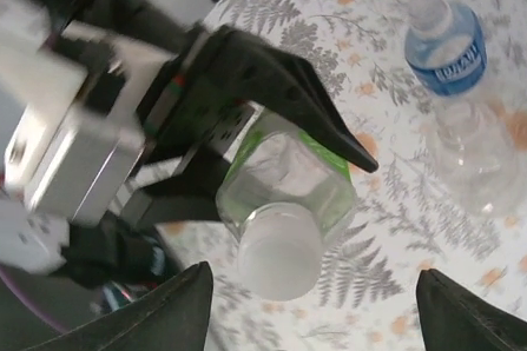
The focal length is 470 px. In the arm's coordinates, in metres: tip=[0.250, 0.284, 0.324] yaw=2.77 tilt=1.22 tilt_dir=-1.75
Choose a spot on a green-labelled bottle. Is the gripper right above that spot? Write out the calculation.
Green-labelled bottle: at (289, 186)
Going straight down, the gripper lands at: (484, 332)
Gap right in the picture ≈ -0.033 m
Gap up in the picture ≈ 0.049 m
Picture right, in the arm's axes = (cos(yaw), sin(yaw)) = (cos(2.77), sin(2.77)) = (-0.932, 0.363)
Picture up, in the arm's axes = (-sin(yaw), cos(yaw)) = (-0.363, -0.932)
Move = gap right * picture right + gap up * picture up = -0.033 * (-0.932, 0.363) + 0.049 * (-0.363, -0.932) = (0.013, -0.058) m
New position = tip + move = (0.250, 0.284) + (0.013, -0.058) = (0.263, 0.226) m
Length of the move = sqrt(0.013^2 + (-0.058)^2) = 0.059 m
Lined up (within 0.02 m)? 0.059 >= 0.02, so no
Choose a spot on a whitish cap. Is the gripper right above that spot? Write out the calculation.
Whitish cap: at (280, 250)
Going straight down, the gripper lands at: (484, 332)
Gap right in the picture ≈ -0.020 m
Gap up in the picture ≈ 0.014 m
Picture right, in the arm's axes = (cos(yaw), sin(yaw)) = (cos(2.77), sin(2.77)) = (-0.932, 0.363)
Picture up, in the arm's axes = (-sin(yaw), cos(yaw)) = (-0.363, -0.932)
Move = gap right * picture right + gap up * picture up = -0.020 * (-0.932, 0.363) + 0.014 * (-0.363, -0.932) = (0.014, -0.020) m
New position = tip + move = (0.250, 0.284) + (0.014, -0.020) = (0.264, 0.264) m
Length of the move = sqrt(0.014^2 + (-0.020)^2) = 0.024 m
Lined up (within 0.02 m)? 0.024 >= 0.02, so no
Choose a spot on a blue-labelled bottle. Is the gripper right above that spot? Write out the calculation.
Blue-labelled bottle: at (447, 48)
Going straight down, the gripper lands at: (484, 332)
Gap right in the picture ≈ 0.014 m, ignoring height (the point only appears left of the landing spot because of the viewpoint)
Gap up in the picture ≈ 0.207 m
Picture right, in the arm's axes = (cos(yaw), sin(yaw)) = (cos(2.77), sin(2.77)) = (-0.932, 0.363)
Picture up, in the arm's axes = (-sin(yaw), cos(yaw)) = (-0.363, -0.932)
Move = gap right * picture right + gap up * picture up = 0.014 * (-0.932, 0.363) + 0.207 * (-0.363, -0.932) = (-0.088, -0.188) m
New position = tip + move = (0.250, 0.284) + (-0.088, -0.188) = (0.162, 0.096) m
Length of the move = sqrt((-0.088)^2 + (-0.188)^2) = 0.208 m
Lined up (within 0.02 m)? 0.208 >= 0.02, so no
